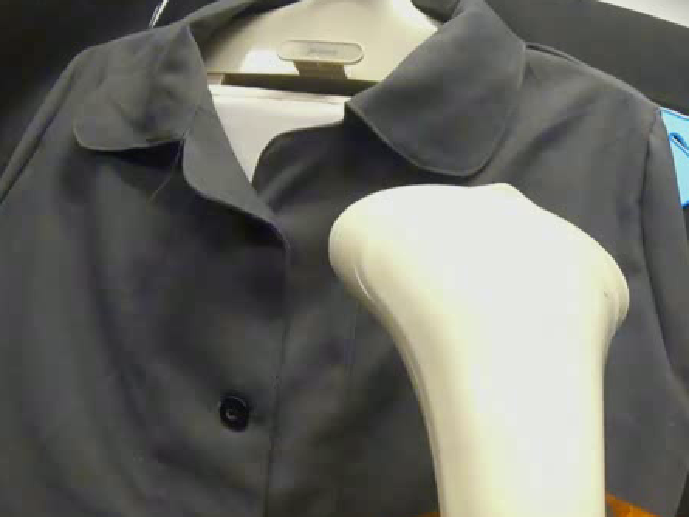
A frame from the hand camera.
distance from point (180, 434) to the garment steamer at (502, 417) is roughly 0.193 m
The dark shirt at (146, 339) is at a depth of 0.251 m.
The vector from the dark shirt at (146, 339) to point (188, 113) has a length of 0.132 m.
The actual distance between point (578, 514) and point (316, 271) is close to 0.180 m.
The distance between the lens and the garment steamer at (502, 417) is 0.100 m.
